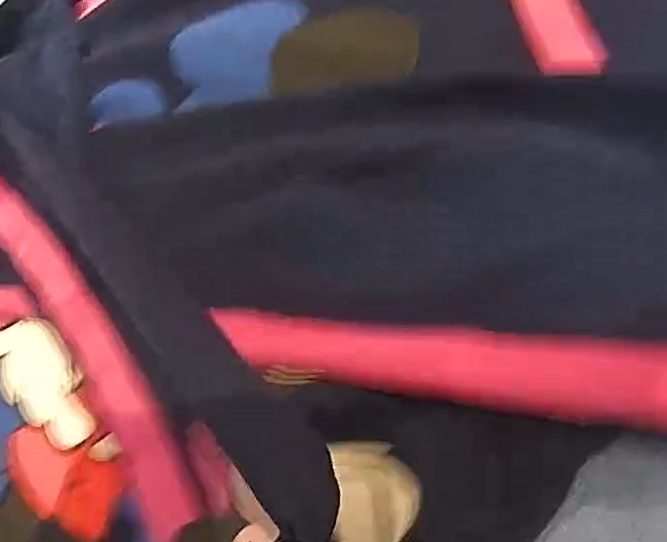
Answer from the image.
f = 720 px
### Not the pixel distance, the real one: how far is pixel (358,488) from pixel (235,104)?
172 mm

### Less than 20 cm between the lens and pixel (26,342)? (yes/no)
no

